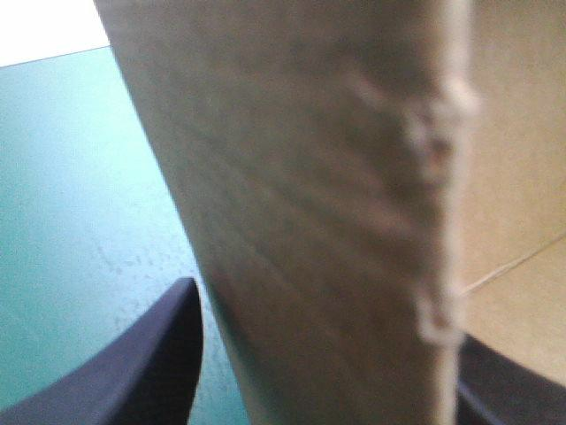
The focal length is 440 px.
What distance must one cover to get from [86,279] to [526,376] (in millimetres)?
400

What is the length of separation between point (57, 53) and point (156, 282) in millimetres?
323

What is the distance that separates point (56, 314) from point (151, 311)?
343 mm

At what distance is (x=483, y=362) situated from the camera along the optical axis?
0.07 m

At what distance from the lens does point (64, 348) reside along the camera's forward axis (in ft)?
1.22

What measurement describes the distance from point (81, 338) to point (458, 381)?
1.244 ft

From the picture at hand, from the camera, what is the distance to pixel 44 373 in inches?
14.25

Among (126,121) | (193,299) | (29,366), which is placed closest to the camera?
(193,299)

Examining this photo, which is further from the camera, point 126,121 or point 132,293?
point 126,121

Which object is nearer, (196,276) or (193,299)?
(193,299)

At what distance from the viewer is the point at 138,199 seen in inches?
17.67

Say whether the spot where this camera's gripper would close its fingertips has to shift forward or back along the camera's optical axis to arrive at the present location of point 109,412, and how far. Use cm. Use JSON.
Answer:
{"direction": "back", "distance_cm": 5.8}

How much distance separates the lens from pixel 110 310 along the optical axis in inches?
15.46

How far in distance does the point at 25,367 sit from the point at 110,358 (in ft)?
1.16

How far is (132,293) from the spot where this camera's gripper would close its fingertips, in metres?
0.32

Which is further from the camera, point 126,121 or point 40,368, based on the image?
point 126,121

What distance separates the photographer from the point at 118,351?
81 millimetres

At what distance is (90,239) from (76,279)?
3.9 centimetres

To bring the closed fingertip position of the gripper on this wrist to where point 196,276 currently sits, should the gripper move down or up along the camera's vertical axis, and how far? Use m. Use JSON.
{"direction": "down", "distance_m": 0.051}

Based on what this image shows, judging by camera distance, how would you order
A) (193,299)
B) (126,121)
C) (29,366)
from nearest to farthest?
(193,299) → (29,366) → (126,121)

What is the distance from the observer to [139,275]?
41.1cm

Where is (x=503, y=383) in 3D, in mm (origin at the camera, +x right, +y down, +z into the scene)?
(34, 29, 67)

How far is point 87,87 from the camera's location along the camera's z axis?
0.51 m

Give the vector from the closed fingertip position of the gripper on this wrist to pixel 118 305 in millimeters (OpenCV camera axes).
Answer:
(-146, 71, 276)

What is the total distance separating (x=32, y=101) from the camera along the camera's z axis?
48.7cm

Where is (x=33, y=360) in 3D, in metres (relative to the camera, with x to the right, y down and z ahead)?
(-0.203, 0.141, 0.365)

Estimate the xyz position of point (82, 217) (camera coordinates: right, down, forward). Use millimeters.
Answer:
(-192, 26, 430)
